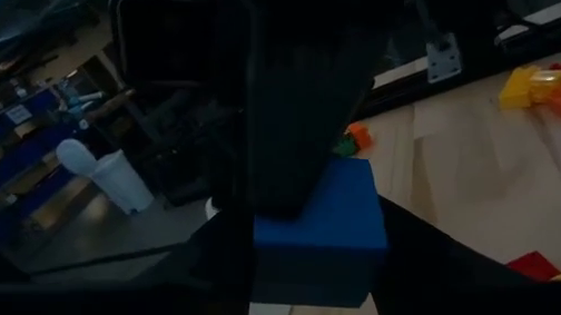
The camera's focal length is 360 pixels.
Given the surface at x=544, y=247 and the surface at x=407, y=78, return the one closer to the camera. the surface at x=544, y=247
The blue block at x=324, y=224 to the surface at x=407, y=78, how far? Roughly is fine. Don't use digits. sixty-three centimetres
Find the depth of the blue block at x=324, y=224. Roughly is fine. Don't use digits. eight centimetres
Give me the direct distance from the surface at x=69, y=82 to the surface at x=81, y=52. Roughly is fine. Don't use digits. forty-four centimetres
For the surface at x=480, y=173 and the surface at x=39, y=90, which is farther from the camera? the surface at x=39, y=90
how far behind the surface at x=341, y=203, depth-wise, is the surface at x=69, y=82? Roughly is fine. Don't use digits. four hundred thirty-two centimetres
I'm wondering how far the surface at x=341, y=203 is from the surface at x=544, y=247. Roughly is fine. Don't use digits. twenty-nine centimetres
